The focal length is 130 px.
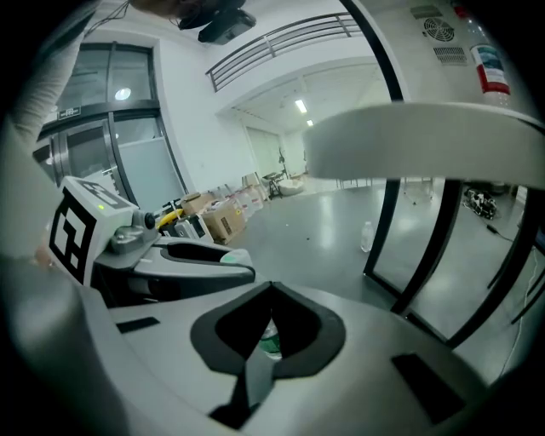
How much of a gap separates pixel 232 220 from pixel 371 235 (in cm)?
162.4

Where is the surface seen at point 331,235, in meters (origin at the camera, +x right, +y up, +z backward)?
(0.567, -0.161, -1.188)

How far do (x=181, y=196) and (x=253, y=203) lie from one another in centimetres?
140.4

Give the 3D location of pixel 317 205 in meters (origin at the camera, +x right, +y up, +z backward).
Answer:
(0.702, 0.217, -2.008)

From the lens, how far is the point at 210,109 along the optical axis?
7.307ft

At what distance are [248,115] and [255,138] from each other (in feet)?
2.896

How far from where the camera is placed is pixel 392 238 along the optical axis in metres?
0.488

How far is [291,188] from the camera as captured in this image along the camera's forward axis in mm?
3955

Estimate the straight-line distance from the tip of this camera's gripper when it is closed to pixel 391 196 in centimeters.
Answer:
54.3

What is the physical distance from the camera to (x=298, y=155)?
6421 millimetres

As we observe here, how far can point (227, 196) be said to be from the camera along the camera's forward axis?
7.301ft

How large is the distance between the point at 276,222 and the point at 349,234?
102.6cm

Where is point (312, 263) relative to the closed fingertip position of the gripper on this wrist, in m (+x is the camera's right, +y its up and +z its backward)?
(0.303, -0.291, -0.834)

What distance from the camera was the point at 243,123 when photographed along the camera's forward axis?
11.154 ft

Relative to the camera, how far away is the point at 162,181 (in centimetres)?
175.2

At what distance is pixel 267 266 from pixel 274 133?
6.351 meters

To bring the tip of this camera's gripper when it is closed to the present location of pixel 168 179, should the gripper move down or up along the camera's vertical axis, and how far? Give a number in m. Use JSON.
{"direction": "up", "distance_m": 0.762}

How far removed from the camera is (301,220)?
1698mm

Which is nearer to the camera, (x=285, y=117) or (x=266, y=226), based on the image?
(x=266, y=226)

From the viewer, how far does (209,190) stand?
1.965 m

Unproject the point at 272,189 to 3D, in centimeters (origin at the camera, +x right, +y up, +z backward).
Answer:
(-6.0, 102.1, -434.9)

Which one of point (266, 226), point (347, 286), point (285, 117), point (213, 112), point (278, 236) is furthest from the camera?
point (285, 117)

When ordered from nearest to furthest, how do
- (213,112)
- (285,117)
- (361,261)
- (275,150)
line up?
(361,261), (213,112), (285,117), (275,150)

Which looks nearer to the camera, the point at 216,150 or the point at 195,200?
the point at 195,200

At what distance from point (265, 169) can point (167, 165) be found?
341.7 centimetres

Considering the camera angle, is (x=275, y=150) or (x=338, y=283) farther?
(x=275, y=150)

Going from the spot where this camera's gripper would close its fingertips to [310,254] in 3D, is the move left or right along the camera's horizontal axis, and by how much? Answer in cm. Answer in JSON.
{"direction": "right", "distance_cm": 31.7}
